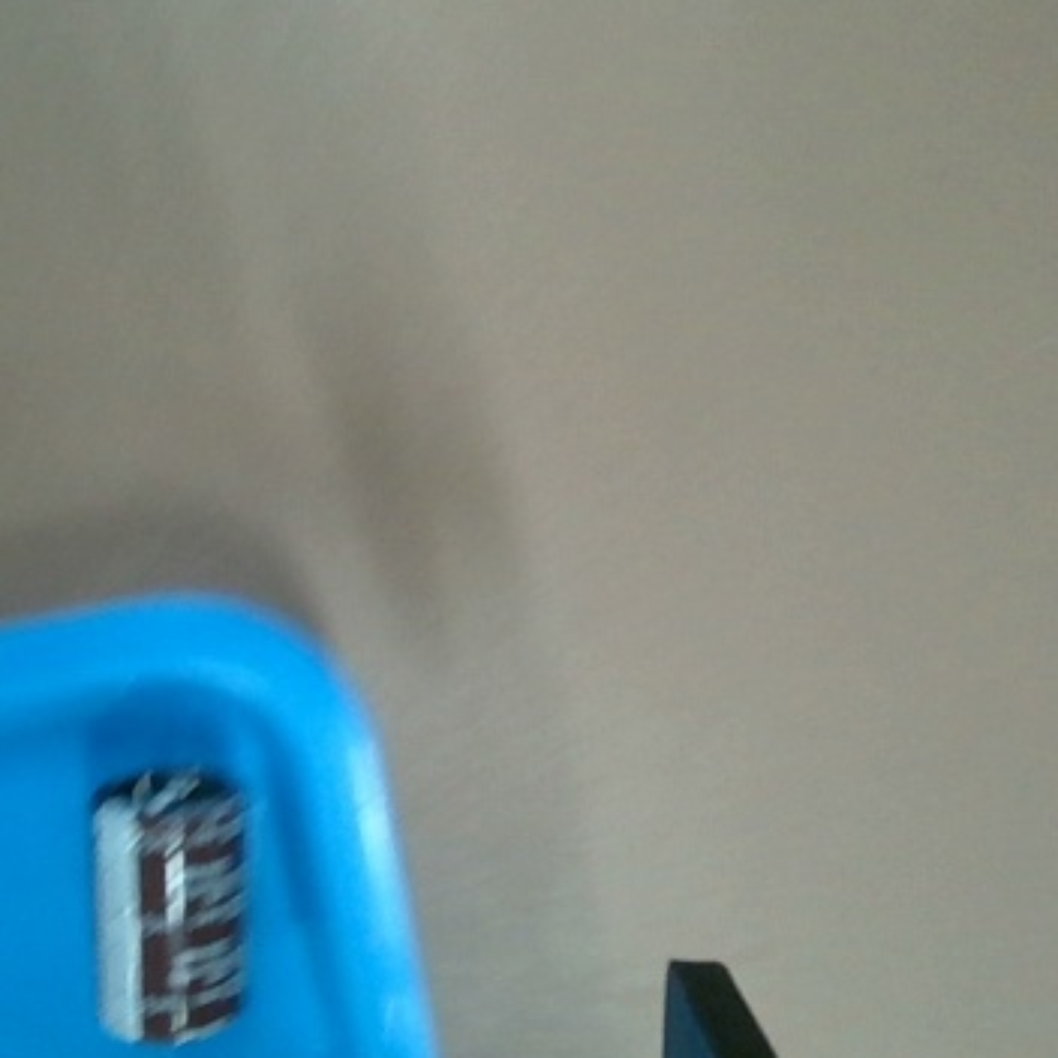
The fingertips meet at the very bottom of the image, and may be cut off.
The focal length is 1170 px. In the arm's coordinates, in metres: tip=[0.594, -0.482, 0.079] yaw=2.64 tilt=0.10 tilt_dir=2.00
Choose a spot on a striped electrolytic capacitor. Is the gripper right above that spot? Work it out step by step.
Striped electrolytic capacitor: at (178, 906)
Going straight down, the gripper lands at: (315, 883)
Gap right in the picture ≈ -0.024 m
Gap up in the picture ≈ -0.002 m
Picture right, in the arm's axes = (cos(yaw), sin(yaw)) = (cos(2.64), sin(2.64)) = (-0.877, 0.481)
Picture up, in the arm's axes = (-sin(yaw), cos(yaw)) = (-0.481, -0.877)
Move = gap right * picture right + gap up * picture up = -0.024 * (-0.877, 0.481) + (-0.002) * (-0.481, -0.877) = (0.022, -0.010) m
Target = tip + move = (0.594, -0.482) + (0.022, -0.010) = (0.616, -0.492) m
Distance to move = sqrt(0.022^2 + (-0.010)^2) = 0.024 m
Lined up (within 0.02 m)? 0.024 >= 0.02, so no
